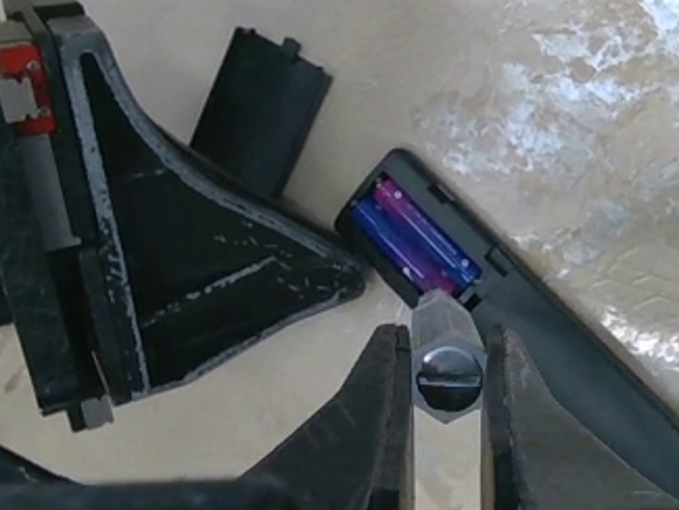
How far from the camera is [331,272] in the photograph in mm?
256

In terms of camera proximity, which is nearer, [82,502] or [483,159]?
[82,502]

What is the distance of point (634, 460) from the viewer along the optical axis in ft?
0.786

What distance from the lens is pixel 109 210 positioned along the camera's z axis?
8.09 inches

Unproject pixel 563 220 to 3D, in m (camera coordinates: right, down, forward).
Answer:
(0.070, -0.011, 0.252)

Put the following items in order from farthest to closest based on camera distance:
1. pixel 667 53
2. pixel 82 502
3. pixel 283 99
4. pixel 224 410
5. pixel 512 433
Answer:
pixel 224 410 > pixel 283 99 > pixel 667 53 > pixel 512 433 > pixel 82 502

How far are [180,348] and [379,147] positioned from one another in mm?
92

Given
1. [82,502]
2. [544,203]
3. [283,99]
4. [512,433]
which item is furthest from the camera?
[283,99]

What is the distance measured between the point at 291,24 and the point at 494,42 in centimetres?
7.2

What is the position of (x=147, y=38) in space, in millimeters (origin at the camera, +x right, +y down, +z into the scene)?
(-69, -79, 312)

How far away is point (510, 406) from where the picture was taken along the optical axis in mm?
103

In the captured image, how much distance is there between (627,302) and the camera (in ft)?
0.806

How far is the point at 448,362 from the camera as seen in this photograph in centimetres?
12.8

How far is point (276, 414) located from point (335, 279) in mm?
77

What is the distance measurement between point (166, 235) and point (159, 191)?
1.3 centimetres

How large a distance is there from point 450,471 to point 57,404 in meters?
0.133

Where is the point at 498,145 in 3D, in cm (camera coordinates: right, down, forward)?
(5.1, -3.5, 25.8)

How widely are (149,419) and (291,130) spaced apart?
5.21 inches

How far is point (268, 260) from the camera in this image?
242mm

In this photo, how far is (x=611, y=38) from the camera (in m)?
0.237

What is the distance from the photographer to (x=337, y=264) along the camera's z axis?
0.255 m

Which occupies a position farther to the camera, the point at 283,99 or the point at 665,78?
the point at 283,99

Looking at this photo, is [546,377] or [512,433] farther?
[546,377]
